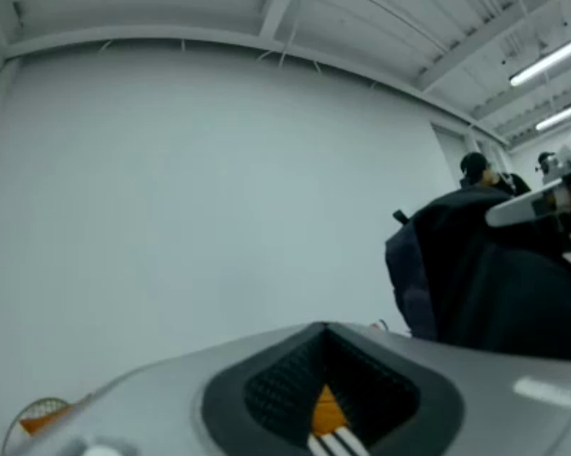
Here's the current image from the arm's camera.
Of pixel (437, 157) and pixel (314, 265), the more distant from the viewpoint is pixel (437, 157).
For pixel (207, 232) versus pixel (243, 136), the deeper object is pixel (243, 136).
The camera sees pixel (256, 27) at a depth of 1.35 metres.
Relative to the camera, pixel (304, 307) sits at a depth of 1.26 metres.
Pixel (140, 71) sits 1.18 metres from the camera.
From pixel (140, 71) to pixel (314, 265) it is 1.82 metres.
In the real scene, pixel (437, 157) and pixel (256, 27) are separated by 2.45 metres, point to point.
